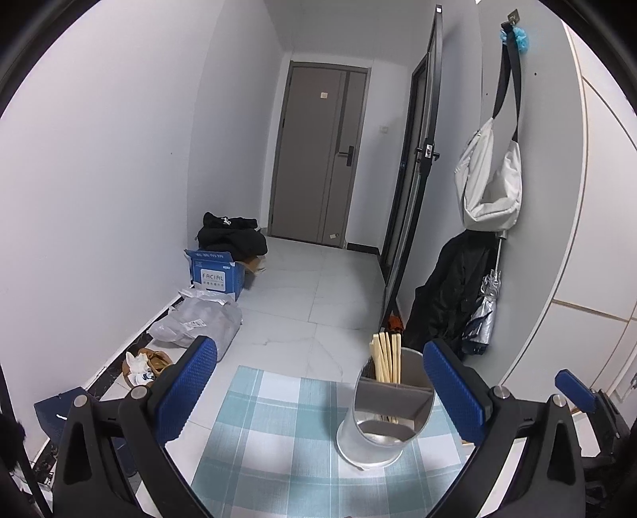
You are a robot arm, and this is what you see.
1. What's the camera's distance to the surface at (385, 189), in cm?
Maybe 235.6 cm.
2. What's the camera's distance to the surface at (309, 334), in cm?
Maybe 125.1 cm.
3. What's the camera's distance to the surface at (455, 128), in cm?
Maybe 82.1 cm.
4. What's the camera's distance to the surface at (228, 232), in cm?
Maybe 122.7 cm.
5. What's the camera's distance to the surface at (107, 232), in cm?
Maybe 63.7 cm.
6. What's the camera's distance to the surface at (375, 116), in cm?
Maybe 206.5 cm.
